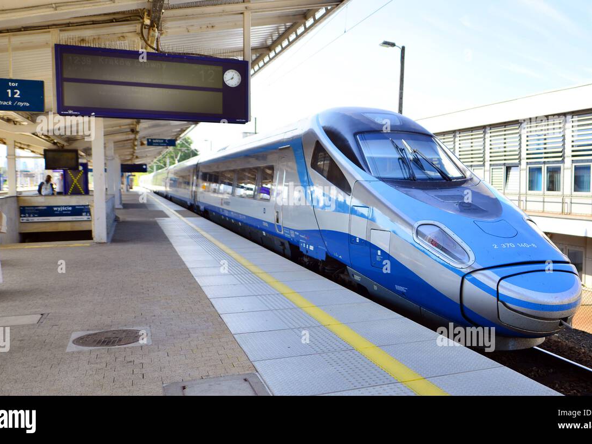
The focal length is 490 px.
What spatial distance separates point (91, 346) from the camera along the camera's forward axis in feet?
14.0

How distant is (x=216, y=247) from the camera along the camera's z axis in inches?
418

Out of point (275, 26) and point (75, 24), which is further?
point (275, 26)

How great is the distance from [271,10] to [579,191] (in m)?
12.4

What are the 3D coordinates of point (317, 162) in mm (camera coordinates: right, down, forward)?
(332, -935, 7608)

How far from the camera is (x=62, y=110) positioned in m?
9.58

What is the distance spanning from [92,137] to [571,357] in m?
10.4

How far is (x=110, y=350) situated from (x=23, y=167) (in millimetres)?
64009

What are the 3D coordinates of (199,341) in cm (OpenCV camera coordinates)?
(-87, 108, 441)

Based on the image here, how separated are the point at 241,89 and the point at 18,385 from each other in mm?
8240

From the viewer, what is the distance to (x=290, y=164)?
8.68 meters

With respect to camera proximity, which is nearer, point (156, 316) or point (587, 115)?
point (156, 316)

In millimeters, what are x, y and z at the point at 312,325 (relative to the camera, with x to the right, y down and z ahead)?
(160, 1017, 4771)

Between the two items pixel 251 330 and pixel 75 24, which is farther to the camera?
pixel 75 24

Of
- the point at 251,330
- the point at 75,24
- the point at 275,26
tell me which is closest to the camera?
the point at 251,330

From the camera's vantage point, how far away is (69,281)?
722 centimetres

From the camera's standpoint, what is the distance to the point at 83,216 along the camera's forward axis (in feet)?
51.4

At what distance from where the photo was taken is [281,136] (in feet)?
30.5

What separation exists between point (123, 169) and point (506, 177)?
28902 mm

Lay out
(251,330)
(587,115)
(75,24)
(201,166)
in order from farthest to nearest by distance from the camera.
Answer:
(201,166) → (587,115) → (75,24) → (251,330)

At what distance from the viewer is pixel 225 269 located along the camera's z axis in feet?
26.0

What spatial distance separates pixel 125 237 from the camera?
1283cm

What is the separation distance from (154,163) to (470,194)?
7766 centimetres
